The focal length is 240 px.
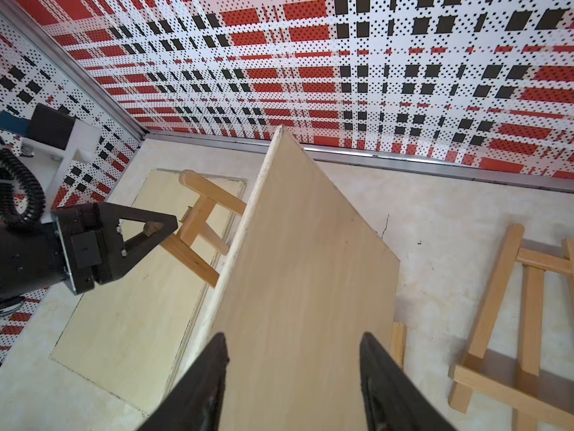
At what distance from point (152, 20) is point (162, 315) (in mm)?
541

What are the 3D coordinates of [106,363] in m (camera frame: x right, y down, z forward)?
(-0.365, 0.277, 0.492)

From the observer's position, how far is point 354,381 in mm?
271

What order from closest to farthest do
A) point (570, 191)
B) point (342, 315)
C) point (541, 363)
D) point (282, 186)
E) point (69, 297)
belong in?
point (282, 186) → point (342, 315) → point (541, 363) → point (570, 191) → point (69, 297)

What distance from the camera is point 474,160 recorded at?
49.1cm

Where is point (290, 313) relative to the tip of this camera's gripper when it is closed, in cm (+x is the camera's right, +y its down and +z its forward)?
(0.1, 2.4, 10.1)

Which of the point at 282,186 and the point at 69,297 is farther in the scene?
the point at 69,297

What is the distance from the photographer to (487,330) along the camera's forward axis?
1.148 ft

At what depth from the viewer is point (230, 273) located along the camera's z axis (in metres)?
0.157

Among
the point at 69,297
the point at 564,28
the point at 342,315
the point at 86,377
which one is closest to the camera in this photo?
the point at 342,315

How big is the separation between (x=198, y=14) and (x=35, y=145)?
36.0cm

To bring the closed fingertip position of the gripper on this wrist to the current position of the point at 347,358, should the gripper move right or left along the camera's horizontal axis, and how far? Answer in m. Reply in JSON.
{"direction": "right", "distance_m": 0.063}

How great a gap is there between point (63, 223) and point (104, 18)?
51.1cm

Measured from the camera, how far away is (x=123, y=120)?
0.762 meters

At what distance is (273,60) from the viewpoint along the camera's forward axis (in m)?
0.461

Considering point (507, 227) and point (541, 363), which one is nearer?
point (541, 363)

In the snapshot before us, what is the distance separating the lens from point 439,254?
0.426 m

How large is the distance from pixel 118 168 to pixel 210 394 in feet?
2.982

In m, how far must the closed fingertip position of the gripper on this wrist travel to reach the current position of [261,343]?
0.088

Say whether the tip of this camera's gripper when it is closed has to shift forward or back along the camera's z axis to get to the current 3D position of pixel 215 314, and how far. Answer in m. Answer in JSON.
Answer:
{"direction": "forward", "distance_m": 0.053}

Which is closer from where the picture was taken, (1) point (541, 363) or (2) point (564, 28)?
(2) point (564, 28)

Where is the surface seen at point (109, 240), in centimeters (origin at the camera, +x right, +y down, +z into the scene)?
(-16.1, 2.1, 22.1)

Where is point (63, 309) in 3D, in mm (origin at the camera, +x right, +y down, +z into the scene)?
(-529, 207, 578)

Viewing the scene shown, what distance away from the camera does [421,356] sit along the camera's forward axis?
0.374 m

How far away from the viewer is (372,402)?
3.42 inches

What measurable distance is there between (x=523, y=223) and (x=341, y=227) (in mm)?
382

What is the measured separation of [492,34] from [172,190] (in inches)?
27.11
